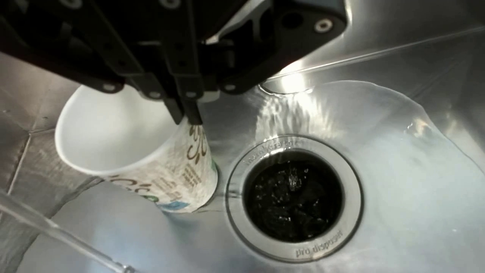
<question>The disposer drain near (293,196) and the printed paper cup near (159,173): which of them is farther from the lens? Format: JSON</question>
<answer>{"result": "disposer drain"}</answer>
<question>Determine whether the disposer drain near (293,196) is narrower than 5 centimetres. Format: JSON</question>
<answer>{"result": false}</answer>
